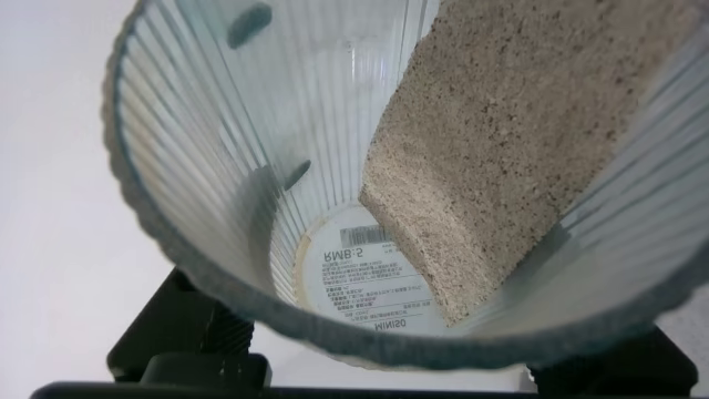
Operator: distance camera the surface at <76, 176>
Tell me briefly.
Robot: The range from the camera to the surface at <76, 176> is 31.7cm.
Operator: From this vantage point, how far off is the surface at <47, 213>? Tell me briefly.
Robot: From where the picture was taken, the surface at <47, 213> is about 31.4cm away.
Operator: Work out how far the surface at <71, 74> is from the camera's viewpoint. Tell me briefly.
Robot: The distance from the camera to the surface at <71, 74> is 32.1cm.
